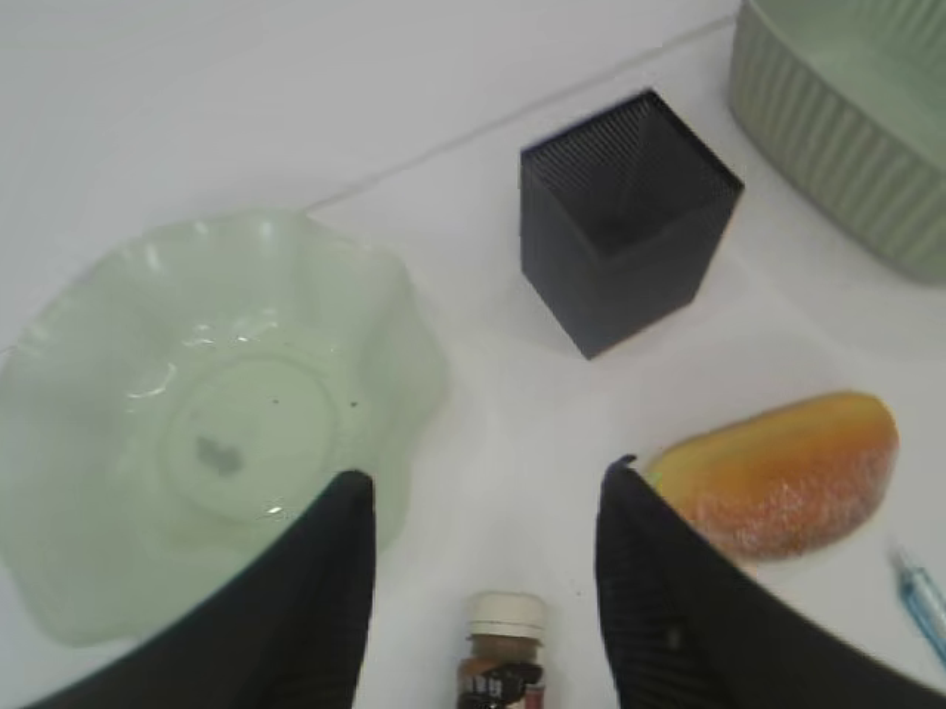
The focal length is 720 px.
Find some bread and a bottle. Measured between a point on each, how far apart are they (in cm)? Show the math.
Bread: at (773, 486), depth ≈ 30.0 cm
Bottle: at (500, 675), depth ≈ 29.0 cm
Offset across the image ≈ 13.4 cm
Depth offset = 30.0 - 29.0 = 1.0 cm
Total distance = sqrt(offset across the image^2 + depth offset^2) = sqrt(13.4^2 + 1.0^2) = 13.4 cm
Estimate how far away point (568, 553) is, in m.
0.350
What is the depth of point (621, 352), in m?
0.395
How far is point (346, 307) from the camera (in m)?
0.392
